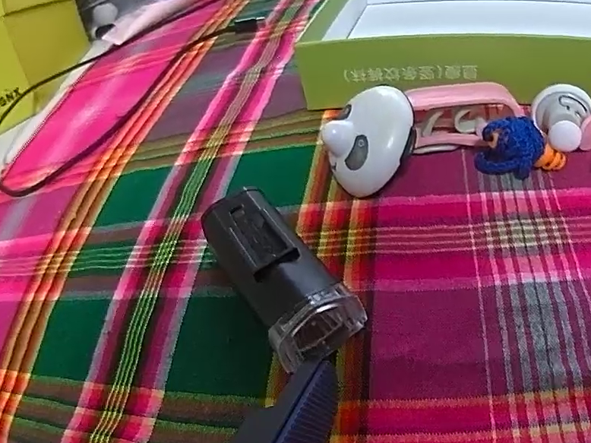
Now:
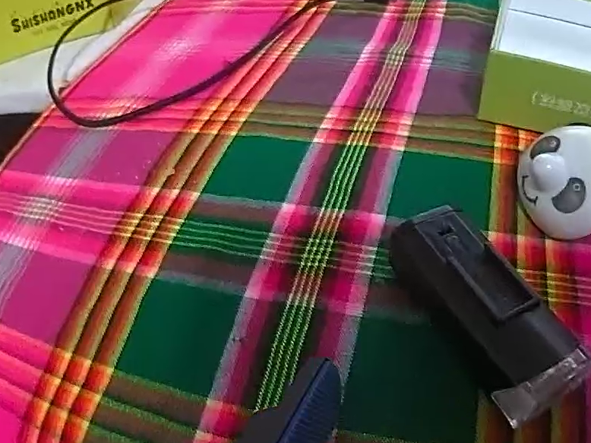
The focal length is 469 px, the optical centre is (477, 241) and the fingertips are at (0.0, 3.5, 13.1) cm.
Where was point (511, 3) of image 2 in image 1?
out of view
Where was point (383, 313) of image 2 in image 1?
[206, 291]
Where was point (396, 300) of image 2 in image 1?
[218, 279]
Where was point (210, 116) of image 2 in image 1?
[104, 164]
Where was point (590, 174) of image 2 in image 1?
[374, 128]
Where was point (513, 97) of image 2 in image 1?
[330, 80]
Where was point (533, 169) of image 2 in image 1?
[324, 137]
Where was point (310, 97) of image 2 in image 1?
[179, 129]
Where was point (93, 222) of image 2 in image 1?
[21, 268]
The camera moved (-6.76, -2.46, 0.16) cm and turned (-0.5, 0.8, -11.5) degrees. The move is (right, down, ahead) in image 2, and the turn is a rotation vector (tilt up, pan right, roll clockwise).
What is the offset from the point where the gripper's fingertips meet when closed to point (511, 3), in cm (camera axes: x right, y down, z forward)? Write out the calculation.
In image 1: out of view, so can't triangulate
Estimated depth ≈ 28.3 cm
Right of the camera ≈ 2.2 cm
Down from the camera ≈ -15.8 cm
From the fingertips = (right, down, depth) - fingertips = (2.2, -15.8, 28.3) - (0.0, 3.5, 13.1) = (2.2, -19.3, 15.2) cm
Between the fingers? no
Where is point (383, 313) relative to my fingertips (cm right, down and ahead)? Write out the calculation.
In image 1: (206, 291)
Lens distortion: too large to triangulate
Estimated depth ≈ 13.7 cm
Right of the camera = (x - centre x) * depth / focal length = (383 - 477) * 13.7 / 469 = -2.7 cm
Down from the camera = (y - centre y) * depth / focal length = (313 - 241) * 13.7 / 469 = 2.1 cm
From the fingertips = (right, down, depth) - fingertips = (-2.7, 2.1, 13.7) - (0.0, 3.5, 13.1) = (-2.7, -1.4, 0.6) cm
Between the fingers? maybe
